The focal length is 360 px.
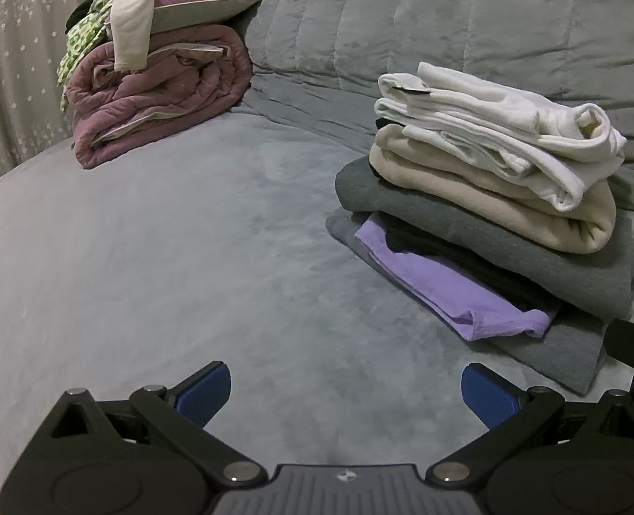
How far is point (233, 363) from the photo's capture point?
10.42 inches

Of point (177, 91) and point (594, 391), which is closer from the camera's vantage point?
point (594, 391)

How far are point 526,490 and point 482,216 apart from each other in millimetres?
231

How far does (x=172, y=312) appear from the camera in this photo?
1.046 feet

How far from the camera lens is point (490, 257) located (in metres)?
0.243

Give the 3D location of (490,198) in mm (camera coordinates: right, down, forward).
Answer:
(125, -44, 234)

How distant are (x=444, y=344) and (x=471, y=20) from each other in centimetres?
41.7

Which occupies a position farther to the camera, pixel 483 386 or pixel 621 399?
pixel 483 386

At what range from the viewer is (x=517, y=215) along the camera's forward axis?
0.723 ft

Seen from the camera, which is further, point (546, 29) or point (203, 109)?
point (203, 109)

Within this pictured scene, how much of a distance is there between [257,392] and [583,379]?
23.7 cm

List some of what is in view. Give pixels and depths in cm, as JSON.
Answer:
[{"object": "grey bed cover", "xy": [174, 261], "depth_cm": 38.5}]

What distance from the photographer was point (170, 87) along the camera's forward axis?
0.817 metres

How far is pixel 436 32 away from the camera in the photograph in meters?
0.415

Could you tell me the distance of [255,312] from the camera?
30.7 centimetres

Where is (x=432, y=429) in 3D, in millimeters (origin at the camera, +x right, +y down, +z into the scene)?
(73, 110, 200)

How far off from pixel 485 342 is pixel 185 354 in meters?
0.244

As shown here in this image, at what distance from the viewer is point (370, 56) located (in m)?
0.527
